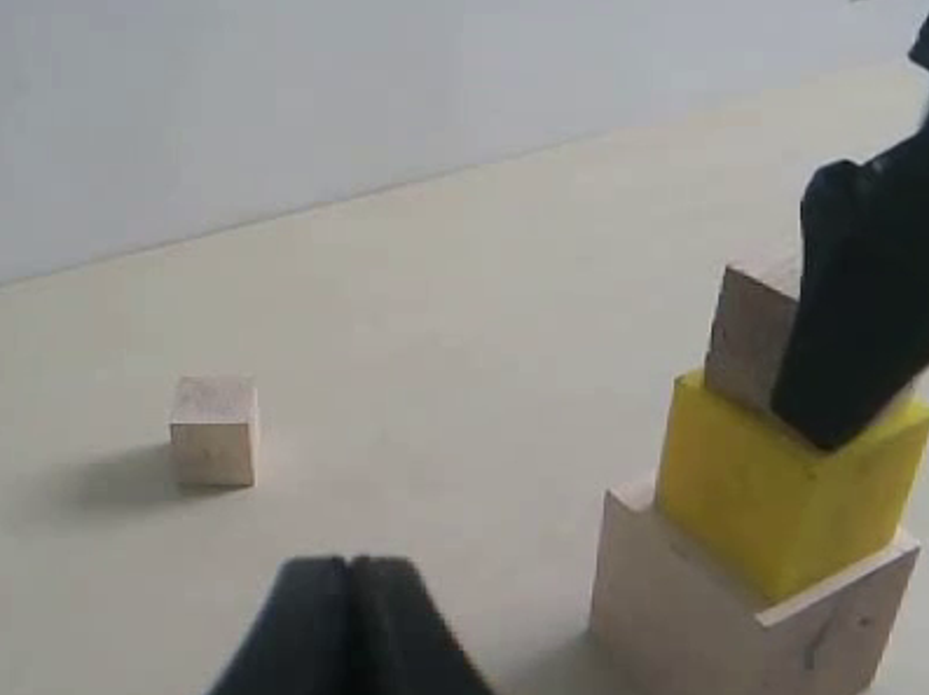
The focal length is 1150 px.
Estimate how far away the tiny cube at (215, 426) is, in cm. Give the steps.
Physical size ≈ 5.3 cm
Endpoints: (215, 377), (215, 485)
Apparent size = 485 − 377 = 108 px
Distance from the camera = focal length × physical size / apparent size = 1150 × 5.3 / 108 = 56.4 cm
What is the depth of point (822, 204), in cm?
33.2
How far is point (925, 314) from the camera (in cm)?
32.0
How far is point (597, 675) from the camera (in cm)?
47.2
